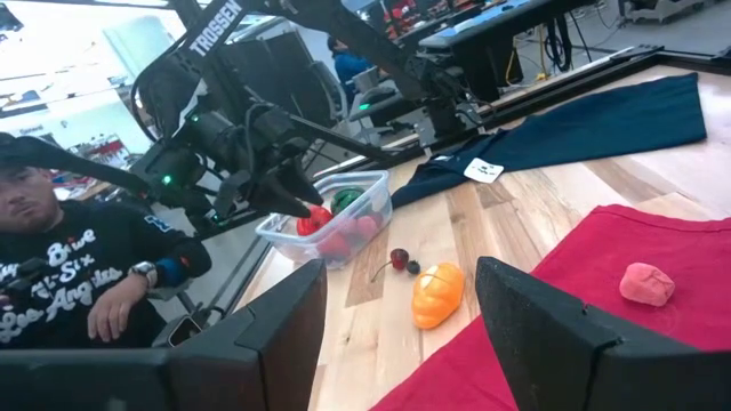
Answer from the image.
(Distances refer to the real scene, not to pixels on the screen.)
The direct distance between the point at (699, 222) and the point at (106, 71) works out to 423.0 centimeters.
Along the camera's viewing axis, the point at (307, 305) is 8.3 centimeters out.
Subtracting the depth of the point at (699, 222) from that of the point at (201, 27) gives 17.6 centimeters.
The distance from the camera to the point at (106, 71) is 335.9 centimeters.
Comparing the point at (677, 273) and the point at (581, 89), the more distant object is the point at (581, 89).
